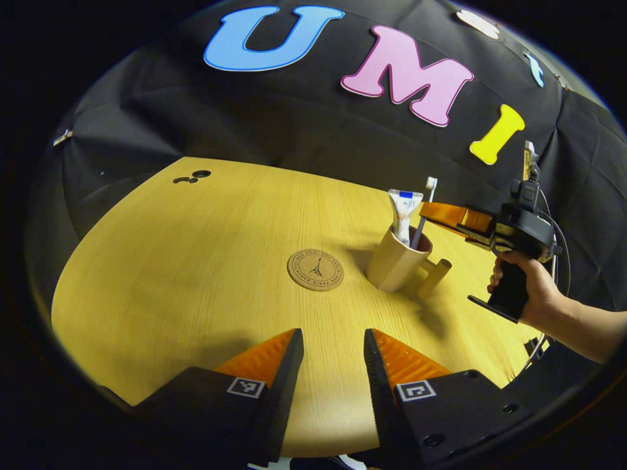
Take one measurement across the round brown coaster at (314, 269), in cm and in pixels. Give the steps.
Real size: about 8.8 cm
Opposite edges: (287, 270), (343, 270)
Size in pixels = 343 - 287 = 56 px
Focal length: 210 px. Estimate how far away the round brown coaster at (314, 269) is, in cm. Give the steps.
Depth = focal length * real size / size in pixels = 210 * 8.8 / 56 = 33.0 cm
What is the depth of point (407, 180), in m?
0.650
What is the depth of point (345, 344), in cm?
23.1
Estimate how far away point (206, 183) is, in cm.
41.7
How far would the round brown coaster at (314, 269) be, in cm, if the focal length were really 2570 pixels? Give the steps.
Depth = focal length * real size / size in pixels = 2570 * 8.8 / 56 = 403.9 cm
